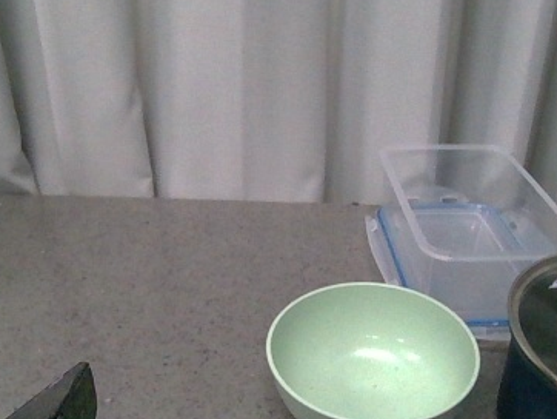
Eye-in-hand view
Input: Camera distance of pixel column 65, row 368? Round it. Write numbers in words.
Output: Eighteen inches
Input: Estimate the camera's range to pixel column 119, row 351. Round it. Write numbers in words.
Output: Nineteen inches
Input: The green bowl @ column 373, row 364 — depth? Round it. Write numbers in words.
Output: Eighteen inches
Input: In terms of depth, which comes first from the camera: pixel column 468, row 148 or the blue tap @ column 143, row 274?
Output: Not in frame
